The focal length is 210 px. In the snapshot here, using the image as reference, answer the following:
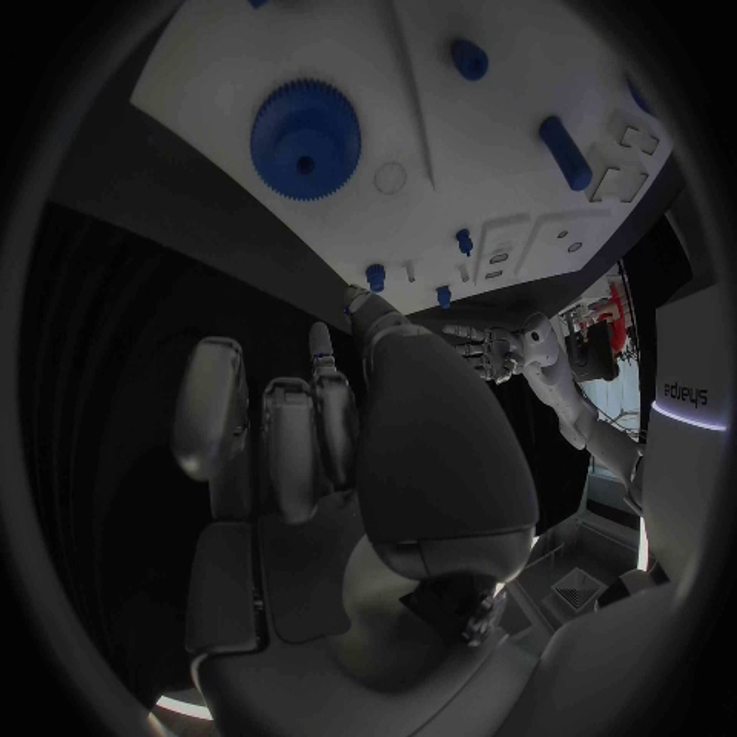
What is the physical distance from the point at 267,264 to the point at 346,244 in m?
0.085

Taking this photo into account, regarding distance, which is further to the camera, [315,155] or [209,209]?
[209,209]

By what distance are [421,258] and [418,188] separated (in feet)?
0.295

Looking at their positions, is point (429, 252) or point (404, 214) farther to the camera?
point (429, 252)

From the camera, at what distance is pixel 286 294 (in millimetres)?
256

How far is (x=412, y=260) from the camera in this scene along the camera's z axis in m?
0.217

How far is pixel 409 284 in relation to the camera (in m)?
0.269

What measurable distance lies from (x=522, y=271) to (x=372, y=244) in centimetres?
22.6

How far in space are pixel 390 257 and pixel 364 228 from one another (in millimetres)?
51

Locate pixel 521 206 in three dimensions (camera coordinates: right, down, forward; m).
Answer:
(0.149, -0.122, 0.138)

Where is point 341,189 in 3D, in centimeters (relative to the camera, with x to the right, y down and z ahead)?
(-1.6, -10.2, 12.6)

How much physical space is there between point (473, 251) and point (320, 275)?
7.11 inches

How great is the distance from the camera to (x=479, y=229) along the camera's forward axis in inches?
6.80

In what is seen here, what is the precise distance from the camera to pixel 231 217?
0.413 feet

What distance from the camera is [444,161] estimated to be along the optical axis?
9.8 cm

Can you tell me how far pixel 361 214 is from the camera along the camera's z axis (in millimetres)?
150

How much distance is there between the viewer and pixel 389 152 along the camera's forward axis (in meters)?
0.103

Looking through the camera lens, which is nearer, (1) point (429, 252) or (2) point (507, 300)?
(1) point (429, 252)

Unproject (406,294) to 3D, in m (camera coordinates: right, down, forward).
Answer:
(0.063, -0.087, 0.293)

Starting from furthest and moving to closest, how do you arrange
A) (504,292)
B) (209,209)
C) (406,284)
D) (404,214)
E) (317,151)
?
(504,292) > (406,284) > (404,214) > (209,209) > (317,151)

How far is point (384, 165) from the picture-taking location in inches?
4.39

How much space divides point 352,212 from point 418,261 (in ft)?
0.336

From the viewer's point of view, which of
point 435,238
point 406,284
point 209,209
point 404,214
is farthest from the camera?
point 406,284
